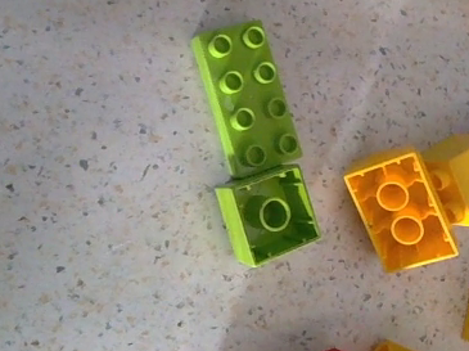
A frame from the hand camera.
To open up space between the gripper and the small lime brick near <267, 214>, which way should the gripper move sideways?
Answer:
Left.
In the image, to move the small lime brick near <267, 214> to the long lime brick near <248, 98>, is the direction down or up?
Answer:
Up.
